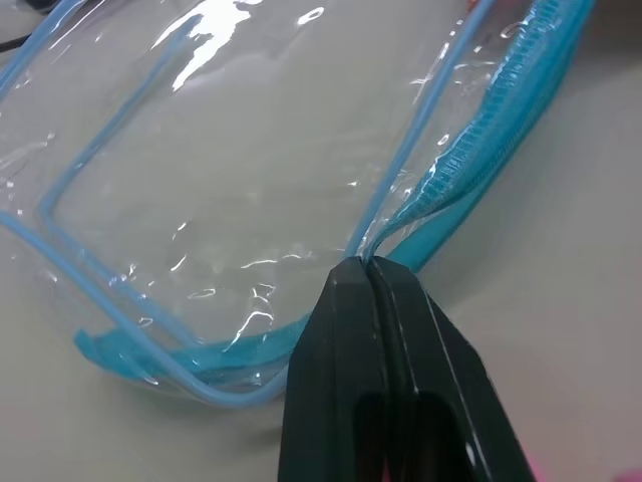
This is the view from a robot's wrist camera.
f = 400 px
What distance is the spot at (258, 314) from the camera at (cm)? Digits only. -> 12.2
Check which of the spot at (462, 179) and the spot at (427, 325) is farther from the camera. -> spot at (462, 179)
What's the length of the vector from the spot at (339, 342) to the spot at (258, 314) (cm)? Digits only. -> 6.4
